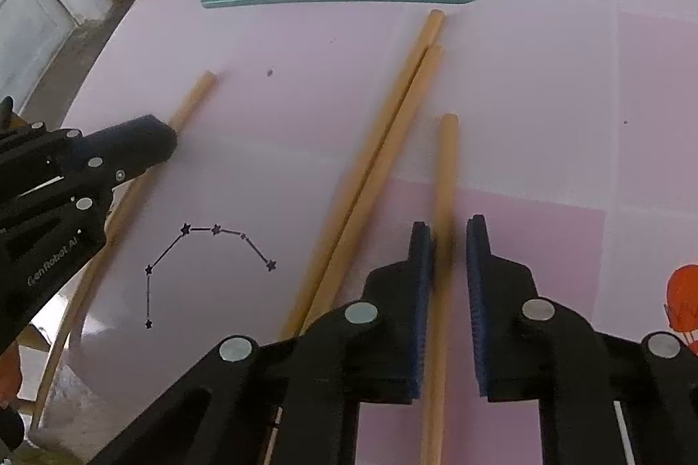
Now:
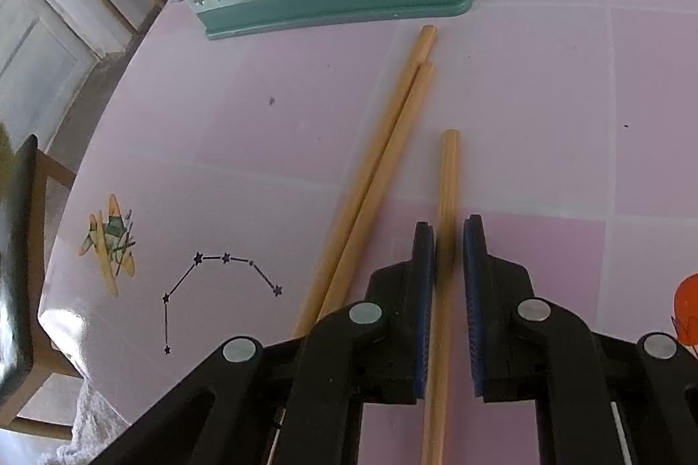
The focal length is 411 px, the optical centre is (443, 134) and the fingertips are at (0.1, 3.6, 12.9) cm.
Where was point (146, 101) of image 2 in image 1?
[135, 67]
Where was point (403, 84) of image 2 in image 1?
[409, 66]
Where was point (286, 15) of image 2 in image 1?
out of view
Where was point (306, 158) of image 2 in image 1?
[305, 131]
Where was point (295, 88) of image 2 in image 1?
[295, 62]
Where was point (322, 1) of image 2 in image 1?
out of view
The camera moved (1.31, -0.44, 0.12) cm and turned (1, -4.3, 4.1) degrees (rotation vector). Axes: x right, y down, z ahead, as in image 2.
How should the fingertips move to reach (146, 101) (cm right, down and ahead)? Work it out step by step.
Same point in image 1: (135, 67)
Lens distortion: too large to triangulate
Depth ≈ 22.7 cm
Right of the camera ≈ -20.4 cm
Down from the camera ≈ -2.2 cm
Offset = (right, down, depth) − fingertips = (-20.4, -2.2, 22.7) − (0.1, 3.6, 12.9) = (-20.5, -5.8, 9.8) cm
Between the fingers? no
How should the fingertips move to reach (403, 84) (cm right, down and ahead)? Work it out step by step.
Same point in image 1: (409, 66)
Lens distortion: small
With the camera's turn undone = (409, 66) rotated by (-1, 4.3, -4.1) degrees = (435, 75)
Disparity in x = 435 − 403 = 32 px
Pixels from centre = 435 − 443 = -8 px
Depth = (focal length × move right − pixels from centre × move ahead) ÷ disparity = (411 × 1.31 − (-8) × 0.12) ÷ 32 = (538.41 − (-0.96)) ÷ 32 = 539.37 ÷ 32 = 16.9 cm
Right of the camera = (x − centre x) × depth ÷ focal length = (403 − 443) × 16.9 ÷ 411 = -1.6 cm
Down from the camera = (y − centre y) × depth ÷ focal length = (84 − 134) × 16.9 ÷ 411 = -2.1 cm
Offset = (right, down, depth) − fingertips = (-1.6, -2.1, 16.9) − (0.1, 3.6, 12.9) = (-1.7, -5.7, 4.0) cm
Between the fingers? no
